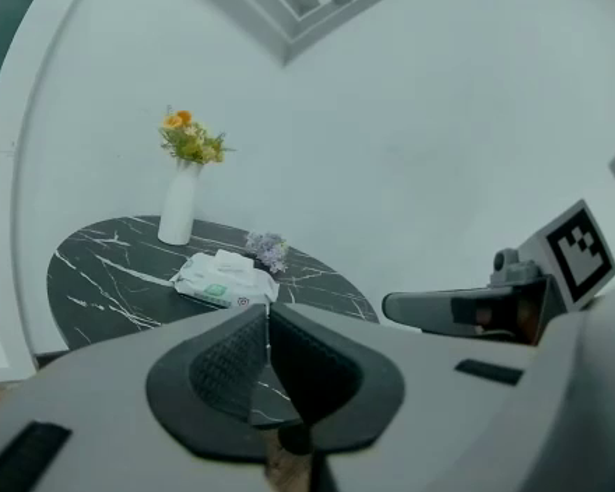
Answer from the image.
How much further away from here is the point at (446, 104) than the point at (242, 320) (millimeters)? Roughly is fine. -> 501 millimeters
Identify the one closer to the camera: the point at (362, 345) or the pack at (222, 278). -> The point at (362, 345)
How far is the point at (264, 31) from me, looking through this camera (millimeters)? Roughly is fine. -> 681 millimeters
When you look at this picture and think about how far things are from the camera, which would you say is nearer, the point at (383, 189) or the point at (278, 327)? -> The point at (278, 327)
